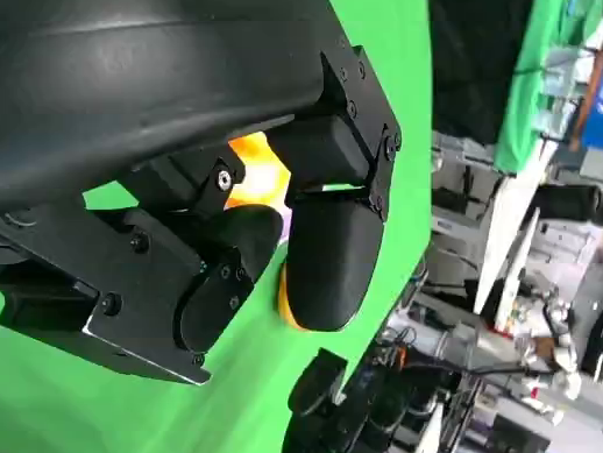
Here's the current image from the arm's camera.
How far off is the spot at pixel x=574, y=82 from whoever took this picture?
It's about 0.89 meters away.
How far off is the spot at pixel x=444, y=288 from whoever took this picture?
It's about 4.11 meters away.
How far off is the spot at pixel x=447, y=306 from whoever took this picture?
It's about 3.44 meters away.
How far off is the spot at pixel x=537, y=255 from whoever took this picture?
It's about 4.33 meters away.
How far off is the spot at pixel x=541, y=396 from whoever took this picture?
It's about 2.79 meters away.
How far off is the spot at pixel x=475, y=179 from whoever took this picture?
It's about 3.87 meters away.
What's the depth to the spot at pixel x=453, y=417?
It's about 3.45 meters away.
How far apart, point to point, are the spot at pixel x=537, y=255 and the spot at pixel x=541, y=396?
About 1.90 meters apart.
